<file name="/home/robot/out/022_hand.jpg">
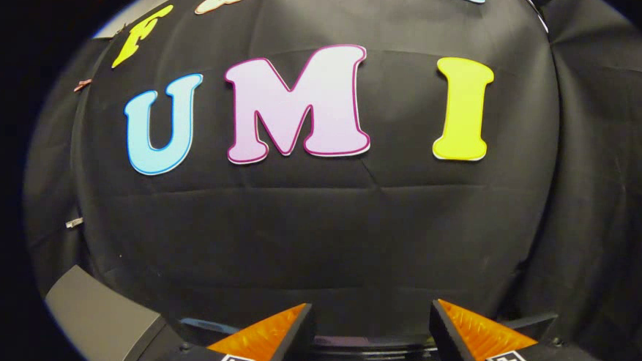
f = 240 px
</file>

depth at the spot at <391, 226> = 55.6 cm
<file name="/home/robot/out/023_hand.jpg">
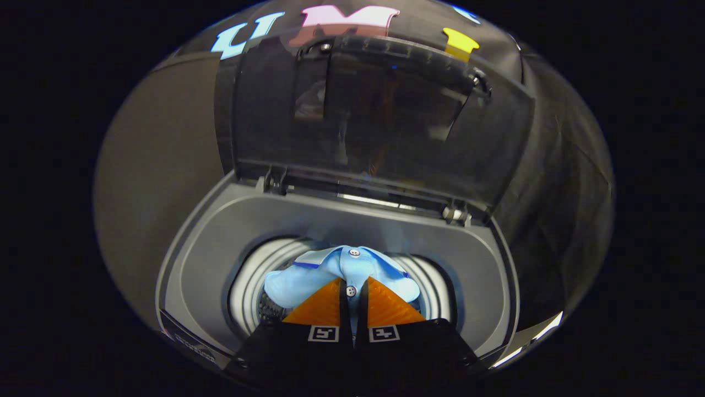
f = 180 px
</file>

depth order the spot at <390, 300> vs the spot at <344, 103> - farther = The spot at <344, 103>
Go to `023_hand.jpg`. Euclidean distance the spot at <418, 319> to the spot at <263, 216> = 22.1 cm
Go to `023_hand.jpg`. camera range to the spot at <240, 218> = 19.0 cm
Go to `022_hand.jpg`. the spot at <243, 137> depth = 56.6 cm
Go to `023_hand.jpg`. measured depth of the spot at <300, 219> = 22.3 cm
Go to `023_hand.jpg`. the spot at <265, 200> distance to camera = 20.1 cm
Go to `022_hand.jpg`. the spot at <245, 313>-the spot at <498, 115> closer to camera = The spot at <498, 115>
